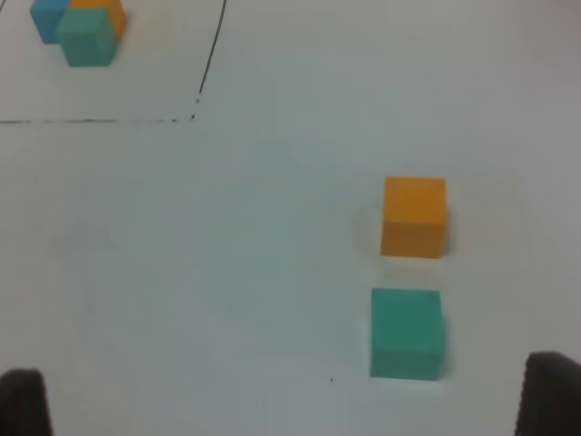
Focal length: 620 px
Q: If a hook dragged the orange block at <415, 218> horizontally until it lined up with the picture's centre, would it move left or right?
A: Left.
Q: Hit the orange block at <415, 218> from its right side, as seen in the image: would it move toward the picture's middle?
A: Yes.
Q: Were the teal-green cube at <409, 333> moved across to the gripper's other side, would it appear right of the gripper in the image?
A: No.
